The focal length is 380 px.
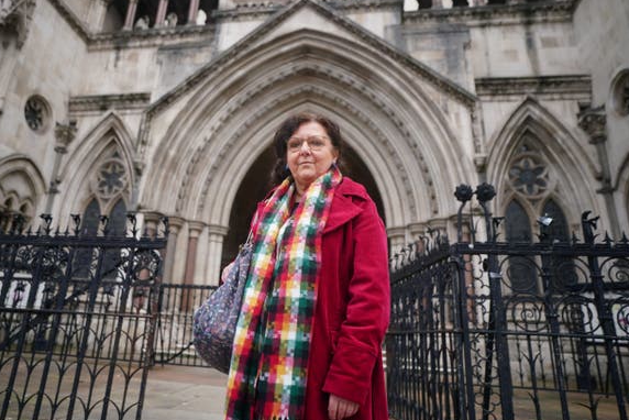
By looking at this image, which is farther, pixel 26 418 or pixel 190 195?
pixel 190 195

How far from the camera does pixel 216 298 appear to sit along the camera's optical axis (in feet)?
6.60

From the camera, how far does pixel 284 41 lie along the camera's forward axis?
11.3 metres

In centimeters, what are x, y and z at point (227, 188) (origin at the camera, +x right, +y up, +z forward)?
(-258, 64, 1131)

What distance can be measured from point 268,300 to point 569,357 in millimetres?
8337

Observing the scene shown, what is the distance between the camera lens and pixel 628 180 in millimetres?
8887

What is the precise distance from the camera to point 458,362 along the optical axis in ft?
9.74

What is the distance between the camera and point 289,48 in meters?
11.3

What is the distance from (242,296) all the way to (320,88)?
10.6m

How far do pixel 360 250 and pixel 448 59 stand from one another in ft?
34.4

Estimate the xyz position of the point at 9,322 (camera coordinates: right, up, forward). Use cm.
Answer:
(-319, -118, 404)

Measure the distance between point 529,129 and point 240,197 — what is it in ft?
34.6

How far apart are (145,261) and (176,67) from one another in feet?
32.0

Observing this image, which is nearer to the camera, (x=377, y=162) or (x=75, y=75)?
(x=377, y=162)

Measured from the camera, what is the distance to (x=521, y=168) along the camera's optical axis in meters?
10.5

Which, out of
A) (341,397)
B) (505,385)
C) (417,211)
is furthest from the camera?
(417,211)

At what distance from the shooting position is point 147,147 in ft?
35.2

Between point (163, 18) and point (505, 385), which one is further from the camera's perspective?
point (163, 18)

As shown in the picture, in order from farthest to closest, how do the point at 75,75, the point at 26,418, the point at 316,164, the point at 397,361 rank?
the point at 75,75, the point at 397,361, the point at 26,418, the point at 316,164

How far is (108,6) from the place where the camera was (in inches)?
582

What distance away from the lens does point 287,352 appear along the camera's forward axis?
167 cm

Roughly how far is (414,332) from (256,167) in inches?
480

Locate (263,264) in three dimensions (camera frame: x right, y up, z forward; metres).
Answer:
(-0.25, -0.27, 1.91)
